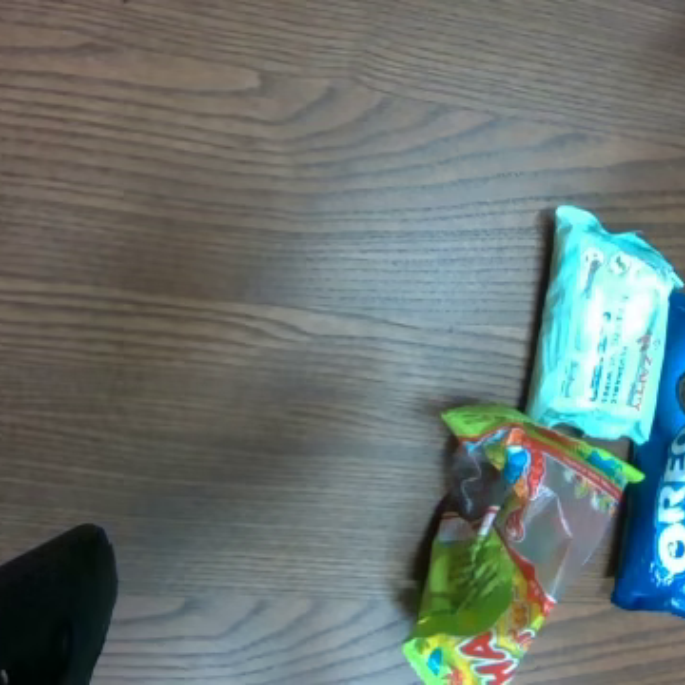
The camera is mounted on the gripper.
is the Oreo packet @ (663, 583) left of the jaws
No.

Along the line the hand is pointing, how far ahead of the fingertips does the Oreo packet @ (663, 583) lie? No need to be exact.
187 mm.

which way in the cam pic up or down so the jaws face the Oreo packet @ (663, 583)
Down.

